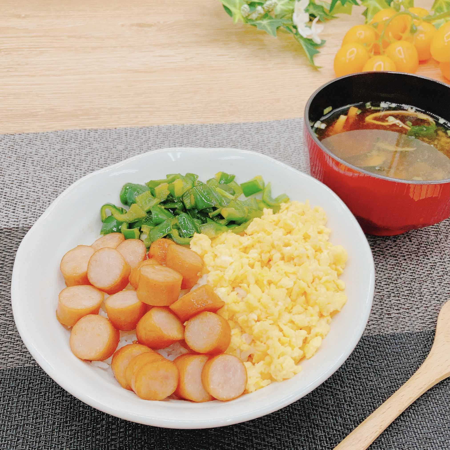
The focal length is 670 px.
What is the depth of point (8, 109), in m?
0.525
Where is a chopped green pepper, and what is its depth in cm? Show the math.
Pixel: (130, 214)
Edges: (114, 216), (145, 212)
Size in the image = √((145 - 114)² + (216 - 212)²) = 31 px
Physical size ≈ 1.8 cm
Distance from the camera = focal length · physical size / size in the image = 670 · 1.8 / 31 = 38.9 cm
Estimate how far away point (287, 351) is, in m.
0.334
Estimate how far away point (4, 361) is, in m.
0.365
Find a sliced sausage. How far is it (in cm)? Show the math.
Pixel: (197, 303)
Edges: (172, 310), (218, 296)
Size in the image = √((218 - 172)² + (310 - 296)²) = 48 px
Physical size ≈ 2.5 cm
Distance from the camera = focal length · physical size / size in the image = 670 · 2.5 / 48 = 34.9 cm
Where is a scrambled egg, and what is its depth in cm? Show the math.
Pixel: (276, 288)
Edges: (270, 382), (283, 204)
Size in the image = √((283 - 270)² + (382 - 204)²) = 178 px
Physical size ≈ 9.6 cm
Distance from the camera = focal length · physical size / size in the image = 670 · 9.6 / 178 = 36.1 cm
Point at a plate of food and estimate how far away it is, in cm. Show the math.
Pixel: (192, 288)
Edges: (11, 296), (373, 275)
Size in the image = √((373 - 11)² + (296 - 275)²) = 363 px
Physical size ≈ 19.4 cm
Distance from the camera = focal length · physical size / size in the image = 670 · 19.4 / 363 = 35.8 cm
